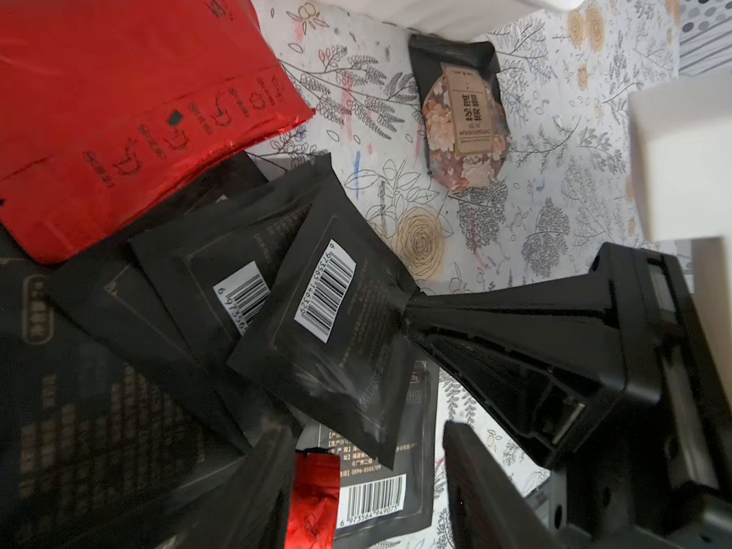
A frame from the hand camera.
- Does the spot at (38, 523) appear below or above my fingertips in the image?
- In the image, the spot at (38, 523) is below the fingertips.
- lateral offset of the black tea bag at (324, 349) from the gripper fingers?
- From here, 14 millimetres left.
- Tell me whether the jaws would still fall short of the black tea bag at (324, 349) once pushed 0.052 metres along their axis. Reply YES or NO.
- NO.
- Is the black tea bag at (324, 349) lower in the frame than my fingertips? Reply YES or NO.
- NO.
